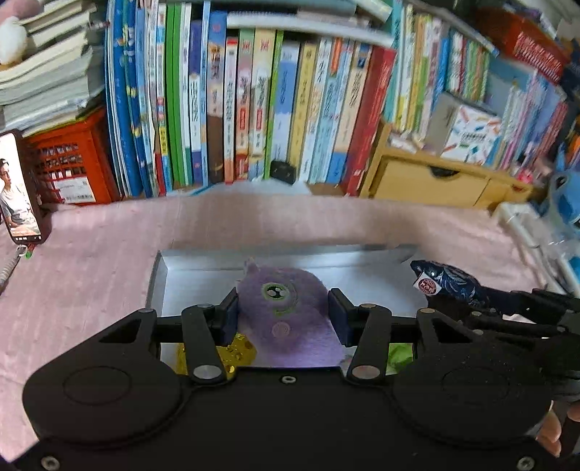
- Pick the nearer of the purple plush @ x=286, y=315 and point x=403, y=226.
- Pretty sure it's the purple plush @ x=286, y=315.
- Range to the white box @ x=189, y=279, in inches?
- It's roughly 10.3 inches from the lens.
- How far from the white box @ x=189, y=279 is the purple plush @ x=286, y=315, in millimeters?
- 171 millimeters or so.
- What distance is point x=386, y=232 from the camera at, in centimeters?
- Somewhere near 35.6 centimeters.
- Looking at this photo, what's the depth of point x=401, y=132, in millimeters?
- I'd say 378 millimeters.
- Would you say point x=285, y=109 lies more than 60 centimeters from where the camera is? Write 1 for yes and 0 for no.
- 0
